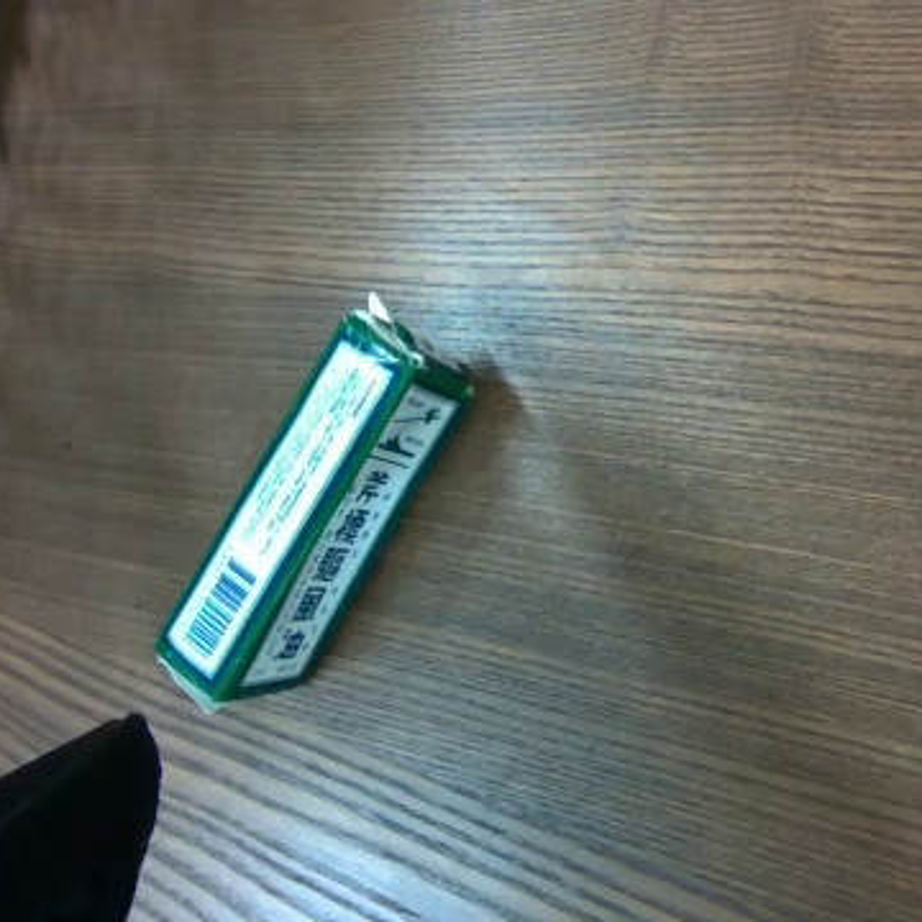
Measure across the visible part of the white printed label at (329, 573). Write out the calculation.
Physical span ≈ 8.3 cm
Edges: (265, 682), (434, 395)
Apparent span = sqrt((434 - 265)^2 + (682 - 395)^2) = 333 px
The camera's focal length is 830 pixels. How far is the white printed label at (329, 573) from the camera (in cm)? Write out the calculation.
Distance = focal length * physical span / apparent span = 830 * 8.3 / 333 = 20.7 cm
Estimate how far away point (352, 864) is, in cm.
20.9
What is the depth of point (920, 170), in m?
0.180
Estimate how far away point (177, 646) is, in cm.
19.8
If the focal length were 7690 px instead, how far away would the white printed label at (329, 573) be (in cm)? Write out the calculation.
Distance = focal length * physical span / apparent span = 7690 * 8.3 / 333 = 191.7 cm
